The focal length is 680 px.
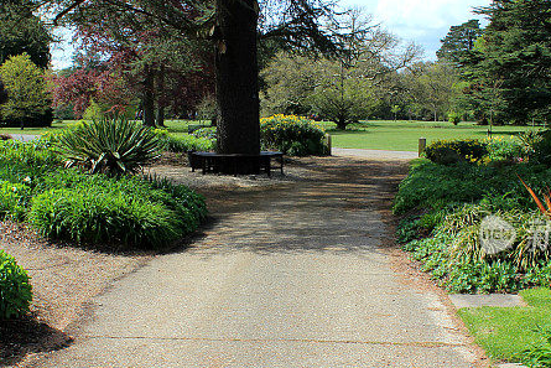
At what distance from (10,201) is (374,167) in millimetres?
13465

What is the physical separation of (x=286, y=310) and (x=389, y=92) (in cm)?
4817

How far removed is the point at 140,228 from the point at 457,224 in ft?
13.1

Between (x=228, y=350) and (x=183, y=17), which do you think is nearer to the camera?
(x=228, y=350)

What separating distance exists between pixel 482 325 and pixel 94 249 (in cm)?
489

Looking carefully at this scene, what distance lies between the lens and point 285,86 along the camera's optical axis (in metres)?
48.6

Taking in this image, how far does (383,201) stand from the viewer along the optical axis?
1364 cm

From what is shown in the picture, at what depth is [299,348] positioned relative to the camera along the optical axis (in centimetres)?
521

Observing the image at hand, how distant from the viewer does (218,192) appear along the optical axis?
562 inches

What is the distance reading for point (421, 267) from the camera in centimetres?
799

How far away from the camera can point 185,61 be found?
21.2 m

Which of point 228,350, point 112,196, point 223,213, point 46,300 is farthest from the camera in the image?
point 223,213

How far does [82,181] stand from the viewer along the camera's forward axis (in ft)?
33.1

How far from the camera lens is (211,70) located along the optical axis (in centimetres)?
2698

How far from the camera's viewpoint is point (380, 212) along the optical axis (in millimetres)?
12156

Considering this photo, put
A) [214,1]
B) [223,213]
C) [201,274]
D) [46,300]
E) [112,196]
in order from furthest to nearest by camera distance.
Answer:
[214,1]
[223,213]
[112,196]
[201,274]
[46,300]

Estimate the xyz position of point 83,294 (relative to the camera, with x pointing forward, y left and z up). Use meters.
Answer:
(6.70, 1.93, -1.11)

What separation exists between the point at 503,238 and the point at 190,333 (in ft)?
12.1

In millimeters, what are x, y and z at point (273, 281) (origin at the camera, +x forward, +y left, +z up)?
(7294, 27, -1065)

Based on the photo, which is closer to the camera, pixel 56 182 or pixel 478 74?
pixel 56 182

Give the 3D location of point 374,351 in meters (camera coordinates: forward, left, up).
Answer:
(5.18, -0.77, -1.30)

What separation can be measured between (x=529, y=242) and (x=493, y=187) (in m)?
2.67
